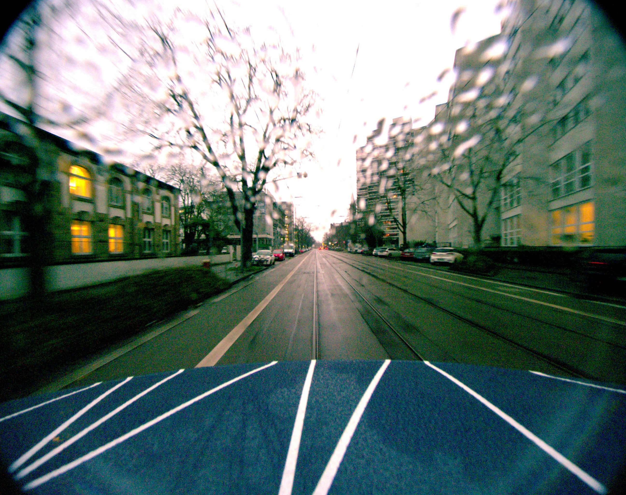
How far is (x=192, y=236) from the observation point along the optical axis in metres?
28.8

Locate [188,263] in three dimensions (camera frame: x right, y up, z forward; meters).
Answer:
(-8.72, -0.92, 15.27)

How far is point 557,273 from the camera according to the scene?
12.2 m

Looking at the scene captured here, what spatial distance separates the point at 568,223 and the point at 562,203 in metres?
2.66

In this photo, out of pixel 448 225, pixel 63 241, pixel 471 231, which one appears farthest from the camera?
pixel 448 225

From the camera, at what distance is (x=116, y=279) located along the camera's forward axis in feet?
32.2

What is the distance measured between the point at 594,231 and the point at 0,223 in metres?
32.1

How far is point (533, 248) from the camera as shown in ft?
61.5

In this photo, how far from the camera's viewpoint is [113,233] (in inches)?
654

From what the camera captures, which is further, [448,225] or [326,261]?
[448,225]

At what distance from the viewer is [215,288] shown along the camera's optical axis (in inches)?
348

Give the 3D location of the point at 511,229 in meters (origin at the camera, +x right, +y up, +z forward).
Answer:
(22.53, 2.36, 25.06)

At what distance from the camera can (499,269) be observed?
570 inches

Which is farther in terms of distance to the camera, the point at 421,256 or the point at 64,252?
the point at 421,256

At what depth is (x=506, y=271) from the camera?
1424cm

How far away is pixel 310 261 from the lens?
86.1ft

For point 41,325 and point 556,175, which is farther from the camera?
point 556,175

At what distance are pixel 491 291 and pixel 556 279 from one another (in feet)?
19.2

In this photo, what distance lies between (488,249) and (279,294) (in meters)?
26.4

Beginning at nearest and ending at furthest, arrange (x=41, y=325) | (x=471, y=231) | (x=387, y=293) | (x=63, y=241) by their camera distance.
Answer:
(x=41, y=325), (x=387, y=293), (x=63, y=241), (x=471, y=231)

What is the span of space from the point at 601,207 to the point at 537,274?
5.97 metres

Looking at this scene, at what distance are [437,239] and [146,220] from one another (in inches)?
1784

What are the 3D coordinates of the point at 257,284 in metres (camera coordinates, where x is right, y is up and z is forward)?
(-2.81, -1.70, 10.83)
